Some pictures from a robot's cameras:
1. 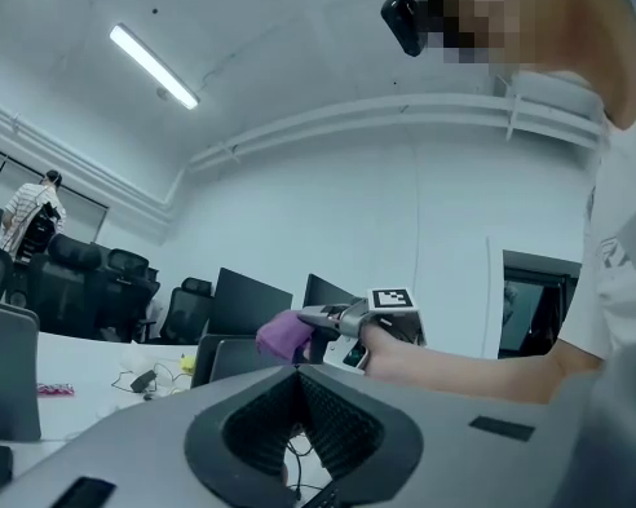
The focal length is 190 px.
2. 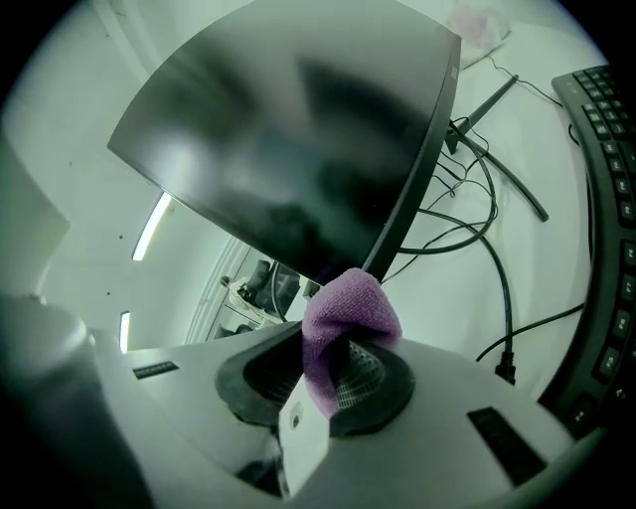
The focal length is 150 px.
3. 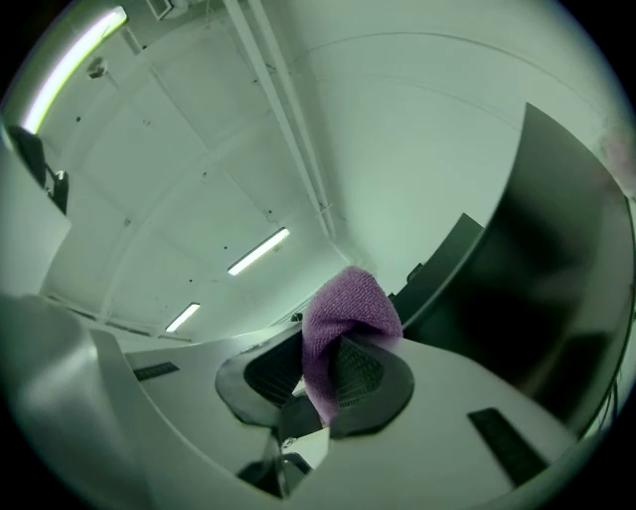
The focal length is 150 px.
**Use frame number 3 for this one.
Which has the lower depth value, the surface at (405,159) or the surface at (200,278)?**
The surface at (405,159)

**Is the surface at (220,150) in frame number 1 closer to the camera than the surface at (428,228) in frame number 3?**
No

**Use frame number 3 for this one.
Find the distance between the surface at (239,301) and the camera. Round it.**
3.7 meters

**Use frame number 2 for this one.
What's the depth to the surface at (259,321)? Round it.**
3.5 meters

